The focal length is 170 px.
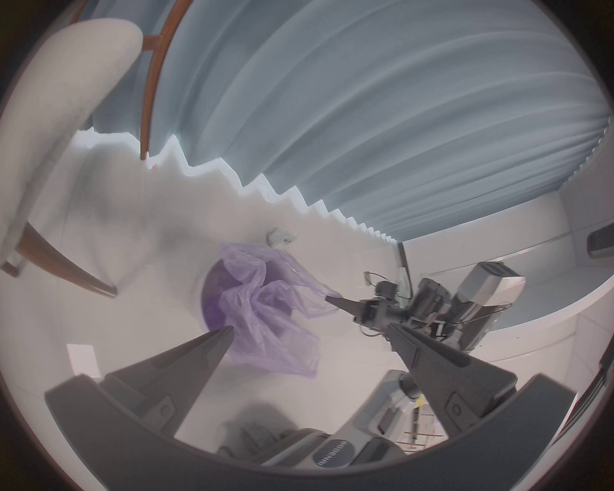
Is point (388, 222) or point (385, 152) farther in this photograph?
point (388, 222)

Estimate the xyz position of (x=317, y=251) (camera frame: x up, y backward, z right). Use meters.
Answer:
(-0.028, -0.895, 0.055)

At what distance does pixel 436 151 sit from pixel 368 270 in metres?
0.990

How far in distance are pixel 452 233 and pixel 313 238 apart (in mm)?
2134

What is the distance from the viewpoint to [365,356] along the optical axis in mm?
992

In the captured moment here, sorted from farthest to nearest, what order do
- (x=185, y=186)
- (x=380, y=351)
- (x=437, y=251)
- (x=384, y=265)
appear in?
1. (x=437, y=251)
2. (x=384, y=265)
3. (x=380, y=351)
4. (x=185, y=186)

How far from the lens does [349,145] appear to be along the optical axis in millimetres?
487

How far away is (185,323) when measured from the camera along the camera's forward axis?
1.253 feet

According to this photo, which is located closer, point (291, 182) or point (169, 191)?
point (169, 191)

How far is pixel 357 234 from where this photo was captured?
4.364ft

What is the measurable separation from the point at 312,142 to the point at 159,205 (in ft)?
1.791

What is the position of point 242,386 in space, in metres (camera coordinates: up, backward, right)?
(-0.464, -0.423, -0.212)

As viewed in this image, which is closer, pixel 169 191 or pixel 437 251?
pixel 169 191

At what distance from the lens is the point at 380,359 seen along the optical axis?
1154 mm

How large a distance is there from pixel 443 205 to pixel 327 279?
44.17 inches

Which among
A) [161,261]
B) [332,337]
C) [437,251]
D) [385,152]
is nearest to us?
[161,261]

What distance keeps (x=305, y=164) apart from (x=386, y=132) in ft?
1.108

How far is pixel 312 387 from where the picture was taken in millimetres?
621

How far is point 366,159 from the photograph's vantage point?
0.625 metres

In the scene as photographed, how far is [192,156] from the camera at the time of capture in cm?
42.7

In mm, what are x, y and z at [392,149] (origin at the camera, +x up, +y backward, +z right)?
(378, -548, 334)

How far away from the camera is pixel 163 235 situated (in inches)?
15.51

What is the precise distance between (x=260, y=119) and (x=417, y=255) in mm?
2504
